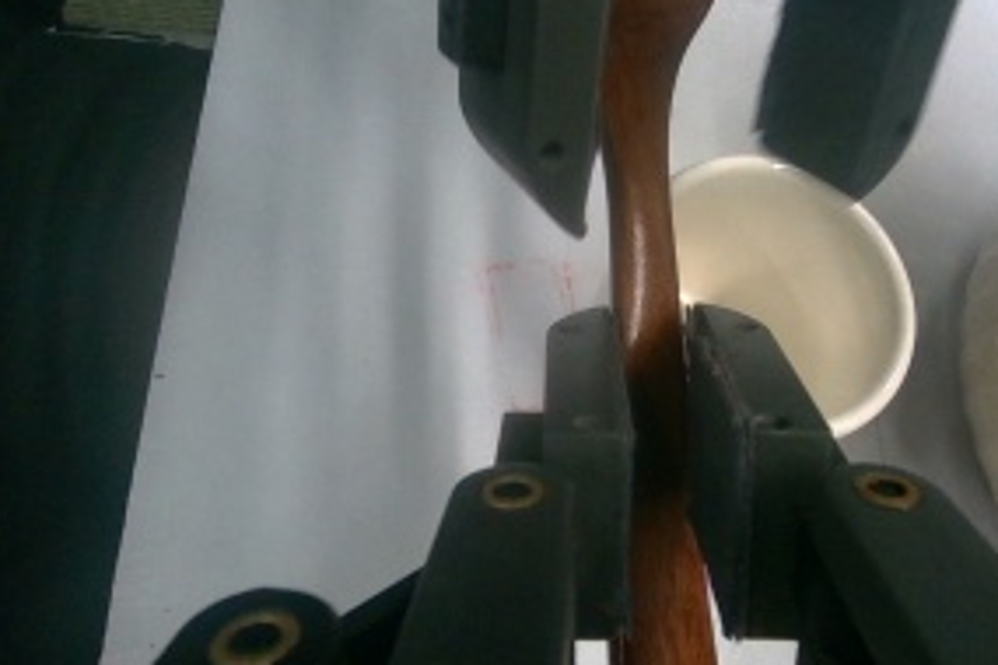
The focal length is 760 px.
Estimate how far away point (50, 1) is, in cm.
38.4
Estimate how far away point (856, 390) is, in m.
0.155
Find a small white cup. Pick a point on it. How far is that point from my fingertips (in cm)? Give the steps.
Where the fingertips would meet: pixel (643, 372), depth ~ 11.2 cm
Small white cup: pixel (789, 257), depth ~ 17.9 cm
Forward = object depth - fingertip depth = 17.9 - 11.2 = 6.7 cm
Right of the fingertips ~ 4.0 cm
Down from the fingertips ~ -2.3 cm
Total distance = sqrt(forward**2 + right**2 + down**2) = sqrt(6.7**2 + 4.0**2 + (-2.3)**2) = 8.1 cm
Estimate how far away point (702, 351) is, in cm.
9.0
